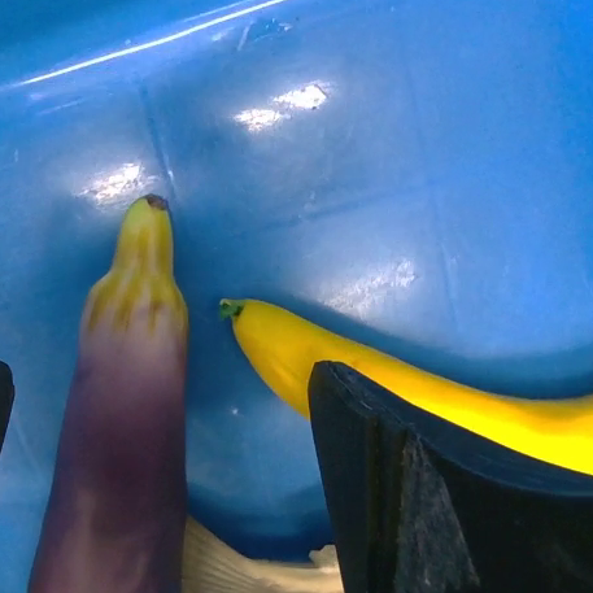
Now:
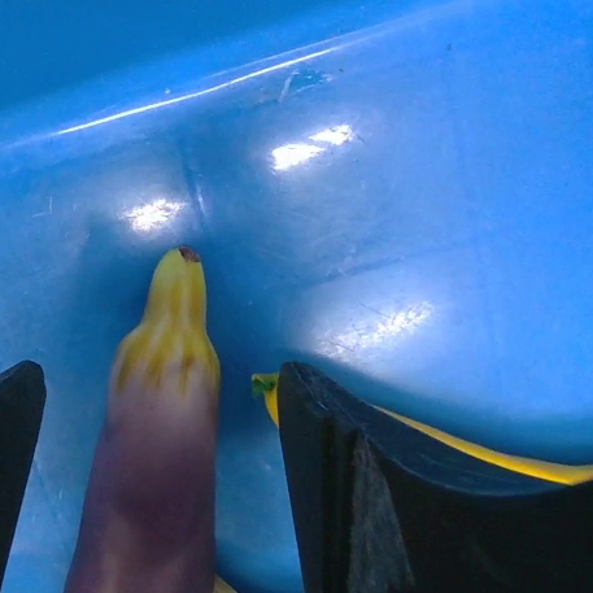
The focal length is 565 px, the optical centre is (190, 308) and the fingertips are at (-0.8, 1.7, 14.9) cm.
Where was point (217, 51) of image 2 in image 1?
[177, 0]
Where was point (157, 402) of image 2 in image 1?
[126, 345]
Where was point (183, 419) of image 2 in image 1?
[153, 362]
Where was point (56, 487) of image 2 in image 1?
[30, 437]
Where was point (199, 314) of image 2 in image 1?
[166, 260]
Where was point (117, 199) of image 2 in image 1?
[82, 151]
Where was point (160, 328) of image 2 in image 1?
[128, 274]
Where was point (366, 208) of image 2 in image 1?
[324, 155]
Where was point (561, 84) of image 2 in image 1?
[510, 34]
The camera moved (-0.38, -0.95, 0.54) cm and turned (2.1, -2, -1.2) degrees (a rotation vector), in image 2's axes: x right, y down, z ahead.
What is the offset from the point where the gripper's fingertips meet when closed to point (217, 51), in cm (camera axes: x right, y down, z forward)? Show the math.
Match in image 1: (177, 0)
Lens distortion: small
With the camera's turn undone = (177, 0) rotated by (-2.1, 2, 1.2) degrees = (203, 26)
Shift in y = 26 - 51 = -25 px
Pixels from centre = 26 - 308 = -282 px
Depth = (focal length × move down - pixels from centre × move ahead) / shift = (565 × (-0.95) - (-282) × 0.54) / (-25) = (-536.75 - (-152.28)) / (-25) = -384.47 / (-25) = 15.4 cm
Right of the camera = (x - centre x) × depth / focal length = (217 - 190) × 15.4 / 565 = 0.7 cm
Down from the camera = (y - centre y) × depth / focal length = (51 - 308) × 15.4 / 565 = -7.0 cm
Offset = (right, down, depth) - fingertips = (0.7, -7.0, 15.4) - (-0.8, 1.7, 14.9) = (1.5, -8.7, 0.5) cm
If I closed now, would that point be between the fingertips? no
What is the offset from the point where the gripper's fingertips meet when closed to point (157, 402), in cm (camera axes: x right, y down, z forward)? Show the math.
Match in image 1: (126, 345)
Lens distortion: small
With the camera's turn undone = (126, 345) rotated by (-2.1, 2, 1.2) degrees = (145, 365)
Shift in y = 365 - 402 = -37 px
Pixels from centre = 365 - 308 = 57 px
Depth = (focal length × move down - pixels from centre × move ahead) / shift = (565 × (-0.95) - 57 × 0.54) / (-37) = (-536.75 - 30.78) / (-37) = -567.53 / (-37) = 15.3 cm
Right of the camera = (x - centre x) × depth / focal length = (157 - 190) × 15.3 / 565 = -0.9 cm
Down from the camera = (y - centre y) × depth / focal length = (402 - 308) × 15.3 / 565 = 2.5 cm
Offset = (right, down, depth) - fingertips = (-0.9, 2.5, 15.3) - (-0.8, 1.7, 14.9) = (-0.1, 0.8, 0.4) cm
If I closed now, would that point be between the fingertips? yes
